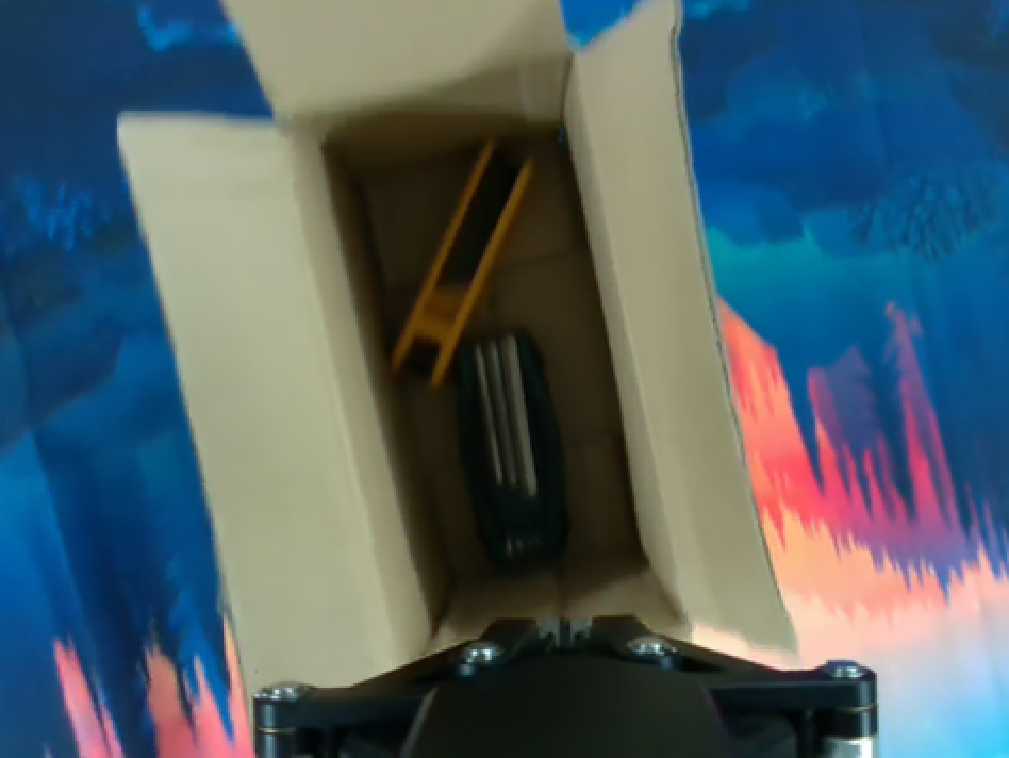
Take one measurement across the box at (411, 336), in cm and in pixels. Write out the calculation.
Real span ≈ 16.6 cm
Edges: (182, 378), (708, 282)
Span in pixels = √((708 - 182)² + (378 - 282)²) = 535 px
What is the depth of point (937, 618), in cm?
50.6
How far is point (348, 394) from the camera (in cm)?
35.2
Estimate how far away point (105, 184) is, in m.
0.47
